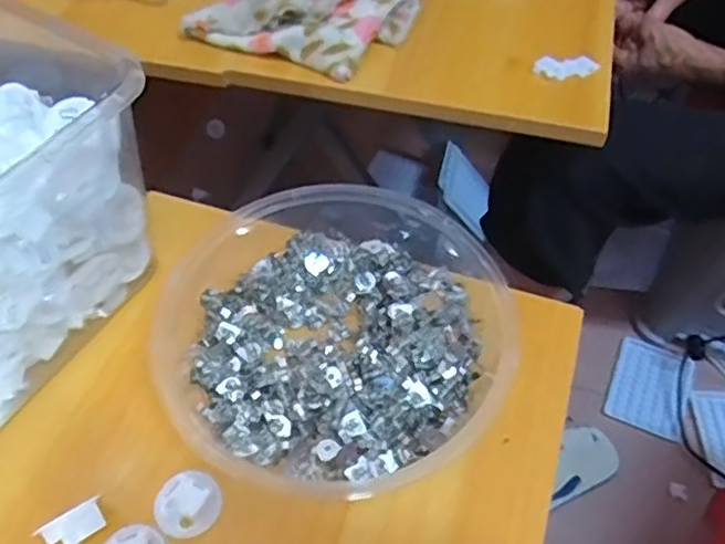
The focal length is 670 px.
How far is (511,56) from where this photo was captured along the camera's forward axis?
54.2 centimetres

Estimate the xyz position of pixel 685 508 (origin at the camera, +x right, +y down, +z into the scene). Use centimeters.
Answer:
(39.6, 28.9, 82.5)

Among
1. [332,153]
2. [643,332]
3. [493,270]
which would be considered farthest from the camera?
[643,332]

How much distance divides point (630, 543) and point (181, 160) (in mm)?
934

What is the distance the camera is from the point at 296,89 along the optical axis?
533mm

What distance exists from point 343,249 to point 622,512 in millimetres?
613

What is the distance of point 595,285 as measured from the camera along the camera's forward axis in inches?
39.10

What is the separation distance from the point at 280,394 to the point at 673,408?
0.712m

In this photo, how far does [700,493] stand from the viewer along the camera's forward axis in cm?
83.1

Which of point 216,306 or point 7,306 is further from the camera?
point 216,306

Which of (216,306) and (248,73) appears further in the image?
(248,73)

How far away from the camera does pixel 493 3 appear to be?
582mm

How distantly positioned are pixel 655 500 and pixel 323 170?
23.01 inches

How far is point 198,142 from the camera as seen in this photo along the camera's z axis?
1218mm

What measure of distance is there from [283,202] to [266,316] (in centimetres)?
6.9

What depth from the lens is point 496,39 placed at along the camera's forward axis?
56.0 cm

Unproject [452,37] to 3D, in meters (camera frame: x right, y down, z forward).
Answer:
(0.075, -0.195, 0.559)

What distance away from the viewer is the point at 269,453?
341 millimetres

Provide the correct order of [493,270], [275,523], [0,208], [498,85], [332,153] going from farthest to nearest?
[332,153]
[498,85]
[493,270]
[275,523]
[0,208]

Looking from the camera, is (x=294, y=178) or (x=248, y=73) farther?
(x=294, y=178)

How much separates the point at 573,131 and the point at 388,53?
16.1cm

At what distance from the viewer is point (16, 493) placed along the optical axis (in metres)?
0.344

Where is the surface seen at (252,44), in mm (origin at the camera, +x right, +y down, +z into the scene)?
(-87, -180, 534)
